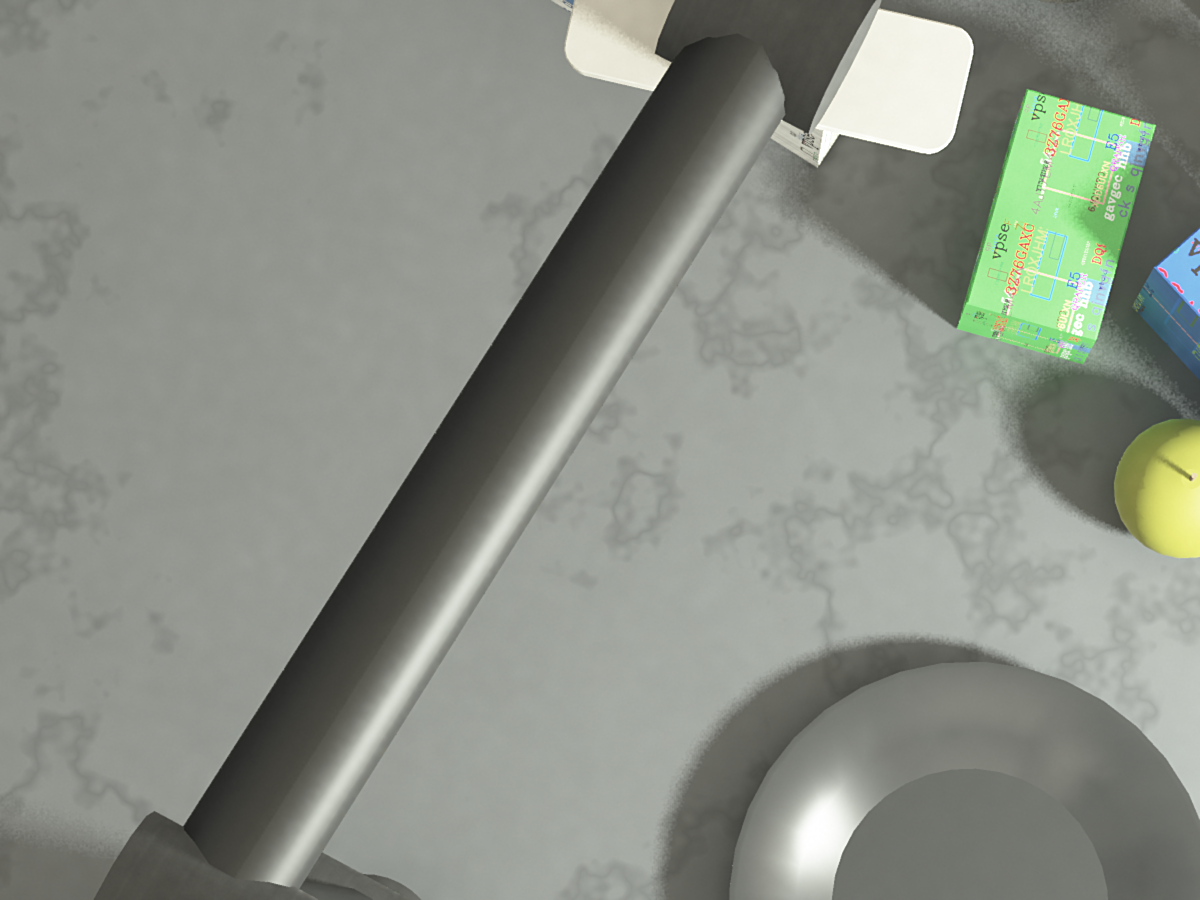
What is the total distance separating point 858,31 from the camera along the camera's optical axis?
60.21 inches

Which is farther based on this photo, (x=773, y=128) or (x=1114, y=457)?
(x=1114, y=457)

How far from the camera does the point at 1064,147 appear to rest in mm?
2113

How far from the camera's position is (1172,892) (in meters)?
2.111

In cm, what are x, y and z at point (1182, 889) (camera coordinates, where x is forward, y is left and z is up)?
(210.9, -26.0, -19.7)

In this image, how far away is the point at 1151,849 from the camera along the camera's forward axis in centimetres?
211.7

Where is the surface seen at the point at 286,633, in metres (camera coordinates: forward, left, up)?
(2.149, 0.143, -0.084)

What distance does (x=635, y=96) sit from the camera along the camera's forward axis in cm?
218.5

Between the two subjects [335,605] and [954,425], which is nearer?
[335,605]

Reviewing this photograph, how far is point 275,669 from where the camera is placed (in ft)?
7.041

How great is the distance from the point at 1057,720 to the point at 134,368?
17.76 inches

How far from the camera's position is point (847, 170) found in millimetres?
2179

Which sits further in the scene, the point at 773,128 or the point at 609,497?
the point at 609,497

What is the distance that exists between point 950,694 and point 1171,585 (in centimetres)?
11.6

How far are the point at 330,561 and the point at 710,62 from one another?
26.46 inches

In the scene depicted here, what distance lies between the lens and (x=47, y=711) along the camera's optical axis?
2144 mm

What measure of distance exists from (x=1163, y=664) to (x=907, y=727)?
122mm
